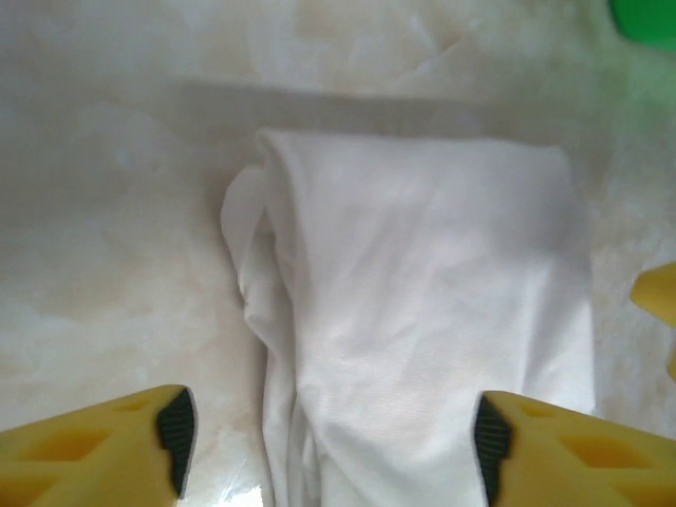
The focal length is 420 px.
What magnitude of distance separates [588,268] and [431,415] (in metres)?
0.119

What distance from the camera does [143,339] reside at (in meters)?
0.147

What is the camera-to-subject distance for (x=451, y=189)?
0.543 feet

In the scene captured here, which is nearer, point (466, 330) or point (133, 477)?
point (133, 477)

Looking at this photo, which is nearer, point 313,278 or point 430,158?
point 313,278

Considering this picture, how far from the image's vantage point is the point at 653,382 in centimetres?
35.2

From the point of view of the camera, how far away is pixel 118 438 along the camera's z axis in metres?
0.067

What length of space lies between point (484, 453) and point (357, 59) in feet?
0.584

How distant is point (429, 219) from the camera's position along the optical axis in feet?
0.518

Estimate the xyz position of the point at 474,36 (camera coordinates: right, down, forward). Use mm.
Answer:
(86, -131, 245)

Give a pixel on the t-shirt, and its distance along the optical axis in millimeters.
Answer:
(423,307), 154 millimeters

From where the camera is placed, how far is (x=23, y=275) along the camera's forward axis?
13.0cm

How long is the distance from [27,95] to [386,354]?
145 millimetres

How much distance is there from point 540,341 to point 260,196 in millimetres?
142

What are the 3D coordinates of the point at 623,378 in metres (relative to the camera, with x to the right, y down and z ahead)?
(0.232, 0.096, 0.325)

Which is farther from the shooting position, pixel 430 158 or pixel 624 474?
pixel 430 158

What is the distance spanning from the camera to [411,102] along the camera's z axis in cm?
21.7

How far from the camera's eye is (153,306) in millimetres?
149
